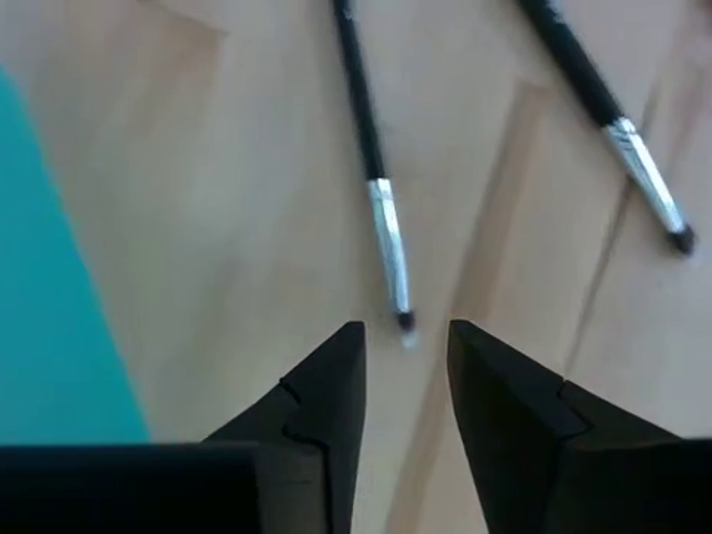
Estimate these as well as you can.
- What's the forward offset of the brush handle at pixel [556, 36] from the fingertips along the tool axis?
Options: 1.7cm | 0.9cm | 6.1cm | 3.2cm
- 6.1cm
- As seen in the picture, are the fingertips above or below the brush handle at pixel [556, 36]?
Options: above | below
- below
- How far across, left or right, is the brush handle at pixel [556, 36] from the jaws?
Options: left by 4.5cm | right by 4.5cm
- right by 4.5cm
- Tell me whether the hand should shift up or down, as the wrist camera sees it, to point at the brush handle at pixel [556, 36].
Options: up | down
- up
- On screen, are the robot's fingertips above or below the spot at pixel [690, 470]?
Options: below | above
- above
